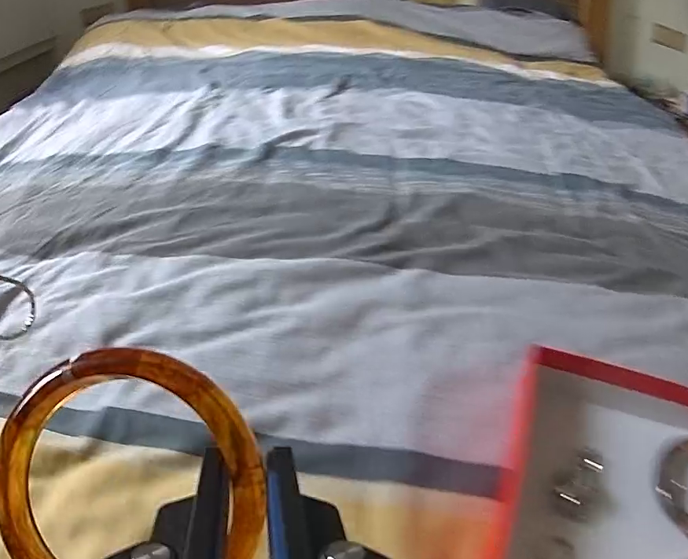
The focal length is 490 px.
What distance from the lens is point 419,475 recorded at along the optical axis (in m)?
0.26

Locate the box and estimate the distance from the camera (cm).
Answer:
(514, 457), 24.6 cm

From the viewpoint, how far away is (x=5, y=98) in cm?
152.8

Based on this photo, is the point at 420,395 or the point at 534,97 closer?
the point at 420,395

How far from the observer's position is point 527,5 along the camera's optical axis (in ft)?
4.57

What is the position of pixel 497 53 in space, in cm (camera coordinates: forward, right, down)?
(126.7, 47.3, -66.1)

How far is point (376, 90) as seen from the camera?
886 mm

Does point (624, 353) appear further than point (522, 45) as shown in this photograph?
No

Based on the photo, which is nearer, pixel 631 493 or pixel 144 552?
pixel 144 552

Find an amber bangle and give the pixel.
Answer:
(18, 457)

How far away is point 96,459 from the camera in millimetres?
254

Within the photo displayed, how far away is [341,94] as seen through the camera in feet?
2.81

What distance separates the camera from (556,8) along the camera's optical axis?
1.41 metres

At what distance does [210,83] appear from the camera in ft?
3.10

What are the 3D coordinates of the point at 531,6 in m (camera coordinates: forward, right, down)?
(1.389, 0.684, -0.938)

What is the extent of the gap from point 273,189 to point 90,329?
10.39 inches

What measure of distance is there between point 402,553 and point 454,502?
44 mm

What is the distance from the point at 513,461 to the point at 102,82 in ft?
4.00

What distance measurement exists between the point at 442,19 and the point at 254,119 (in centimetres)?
94.8
